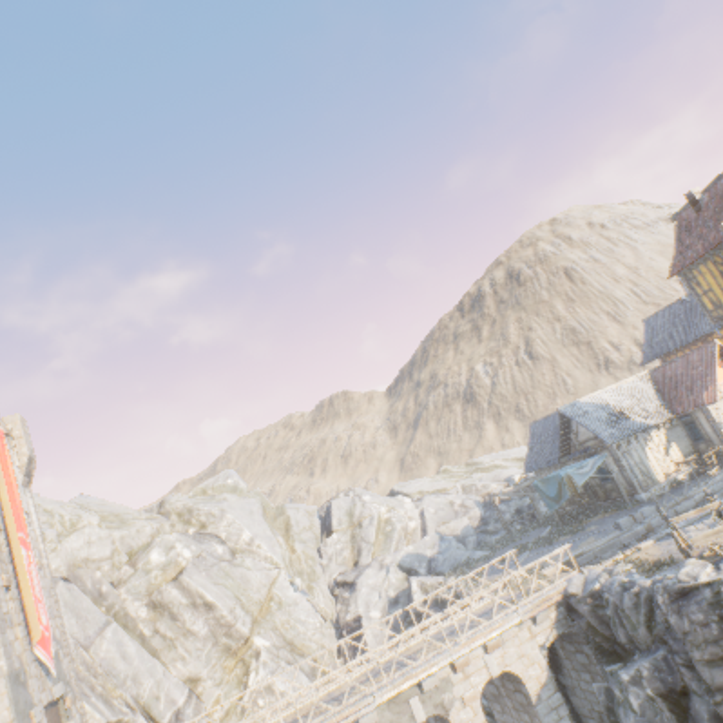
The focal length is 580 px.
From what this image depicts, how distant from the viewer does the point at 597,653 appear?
73.6ft

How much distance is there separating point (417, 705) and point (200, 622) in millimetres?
17656

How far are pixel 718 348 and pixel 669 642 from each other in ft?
72.4

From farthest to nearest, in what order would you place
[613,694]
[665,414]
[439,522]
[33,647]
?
[439,522] > [665,414] > [613,694] > [33,647]

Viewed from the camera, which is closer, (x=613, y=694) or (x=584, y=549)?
(x=613, y=694)

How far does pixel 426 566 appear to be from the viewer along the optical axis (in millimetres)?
39028

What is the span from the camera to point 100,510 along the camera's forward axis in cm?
3955

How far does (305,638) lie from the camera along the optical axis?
118 ft

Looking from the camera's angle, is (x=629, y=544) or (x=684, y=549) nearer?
(x=684, y=549)

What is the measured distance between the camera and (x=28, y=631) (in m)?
18.2

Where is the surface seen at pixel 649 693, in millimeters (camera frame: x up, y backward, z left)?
(-10113, -18667, -8788)

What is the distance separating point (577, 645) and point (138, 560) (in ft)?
80.7

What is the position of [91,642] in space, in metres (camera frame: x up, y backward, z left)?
(-13.24, -27.85, 12.84)

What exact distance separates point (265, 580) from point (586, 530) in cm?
1960

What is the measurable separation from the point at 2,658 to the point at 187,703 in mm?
16896

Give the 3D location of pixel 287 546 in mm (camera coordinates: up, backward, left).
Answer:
(-13218, -42412, 5438)

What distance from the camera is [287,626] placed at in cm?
3608

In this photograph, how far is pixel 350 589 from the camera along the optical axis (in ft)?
127

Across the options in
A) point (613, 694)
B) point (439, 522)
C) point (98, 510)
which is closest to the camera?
point (613, 694)

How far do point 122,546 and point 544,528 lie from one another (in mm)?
26576

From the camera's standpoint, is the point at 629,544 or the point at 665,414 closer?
the point at 629,544

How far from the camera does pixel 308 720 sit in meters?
18.8

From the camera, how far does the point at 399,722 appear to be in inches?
778
